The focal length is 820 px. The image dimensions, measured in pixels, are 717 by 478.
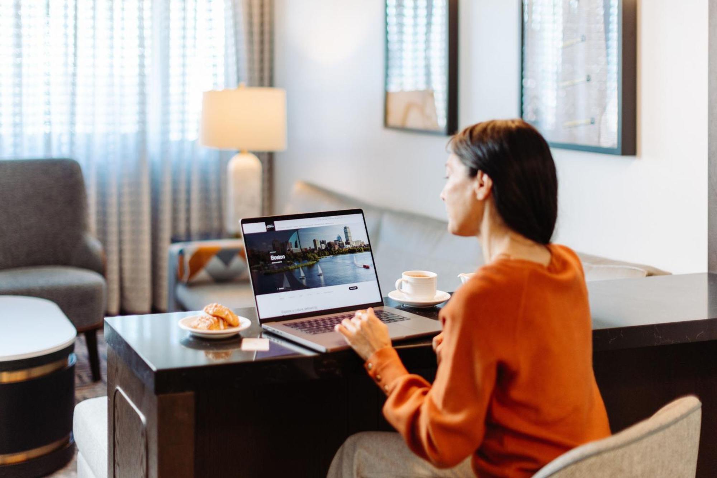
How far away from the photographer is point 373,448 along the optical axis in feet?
4.80

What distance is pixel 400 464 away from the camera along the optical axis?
56.8 inches

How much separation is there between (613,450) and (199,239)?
12.1 ft

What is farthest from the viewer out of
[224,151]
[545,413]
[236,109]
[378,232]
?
[224,151]

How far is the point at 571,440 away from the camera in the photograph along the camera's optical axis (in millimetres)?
1243

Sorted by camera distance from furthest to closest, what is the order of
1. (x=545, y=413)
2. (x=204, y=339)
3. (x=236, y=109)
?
(x=236, y=109), (x=204, y=339), (x=545, y=413)

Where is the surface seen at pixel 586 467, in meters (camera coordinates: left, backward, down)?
(-0.30, -1.08, 0.30)

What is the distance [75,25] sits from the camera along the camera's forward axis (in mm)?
4582

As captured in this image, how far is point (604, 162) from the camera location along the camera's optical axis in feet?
8.28

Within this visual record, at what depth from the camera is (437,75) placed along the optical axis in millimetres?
3355

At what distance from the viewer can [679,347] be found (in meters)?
1.75

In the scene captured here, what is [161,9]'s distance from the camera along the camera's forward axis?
480cm

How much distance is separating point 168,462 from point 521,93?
1963 mm

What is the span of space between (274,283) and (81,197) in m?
2.98

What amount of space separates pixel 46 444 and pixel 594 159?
196 cm

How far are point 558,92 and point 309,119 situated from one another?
2312 mm

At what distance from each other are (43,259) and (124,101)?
1.13 m

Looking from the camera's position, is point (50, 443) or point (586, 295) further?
point (50, 443)

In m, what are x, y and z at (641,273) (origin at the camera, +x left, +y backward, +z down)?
(-0.76, -2.19, 0.09)

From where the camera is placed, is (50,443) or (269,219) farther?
(50,443)

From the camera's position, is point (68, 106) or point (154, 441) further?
point (68, 106)

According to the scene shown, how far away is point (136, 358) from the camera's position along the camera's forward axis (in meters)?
1.38

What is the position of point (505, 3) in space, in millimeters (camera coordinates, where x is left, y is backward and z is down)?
(-531, -2959, -852)
